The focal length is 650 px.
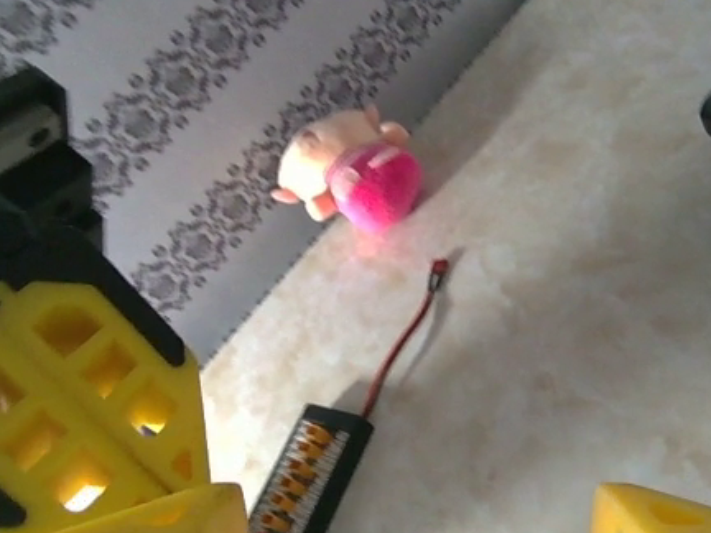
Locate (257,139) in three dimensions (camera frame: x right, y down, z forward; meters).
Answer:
(-0.107, -0.141, 0.732)

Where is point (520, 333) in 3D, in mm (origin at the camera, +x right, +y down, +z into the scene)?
(118, 47, 451)

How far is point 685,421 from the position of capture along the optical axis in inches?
13.23

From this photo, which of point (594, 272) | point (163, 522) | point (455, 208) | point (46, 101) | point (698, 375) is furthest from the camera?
point (455, 208)

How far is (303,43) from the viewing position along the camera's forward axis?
721 millimetres

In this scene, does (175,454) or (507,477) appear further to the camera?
(507,477)

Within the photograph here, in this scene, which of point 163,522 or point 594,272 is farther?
point 594,272

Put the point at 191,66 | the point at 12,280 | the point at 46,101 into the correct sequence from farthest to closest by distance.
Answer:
the point at 191,66, the point at 46,101, the point at 12,280

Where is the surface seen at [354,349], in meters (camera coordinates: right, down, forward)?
(0.000, 0.072, 0.564)

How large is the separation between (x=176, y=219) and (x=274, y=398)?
9.54 inches

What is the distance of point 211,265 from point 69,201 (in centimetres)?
57.9

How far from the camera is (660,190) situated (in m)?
0.44

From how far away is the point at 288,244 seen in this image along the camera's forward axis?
784 mm

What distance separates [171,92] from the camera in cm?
68.0

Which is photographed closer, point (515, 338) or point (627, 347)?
point (627, 347)

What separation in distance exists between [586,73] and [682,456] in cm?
38.4

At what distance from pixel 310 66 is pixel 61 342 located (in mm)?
636

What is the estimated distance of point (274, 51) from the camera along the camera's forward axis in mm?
710

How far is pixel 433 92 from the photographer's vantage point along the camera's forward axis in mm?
804

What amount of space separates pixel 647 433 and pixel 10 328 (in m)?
0.33

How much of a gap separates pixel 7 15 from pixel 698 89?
0.59 m

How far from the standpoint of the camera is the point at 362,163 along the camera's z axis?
1.992 ft

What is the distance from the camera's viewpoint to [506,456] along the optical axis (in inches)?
15.70
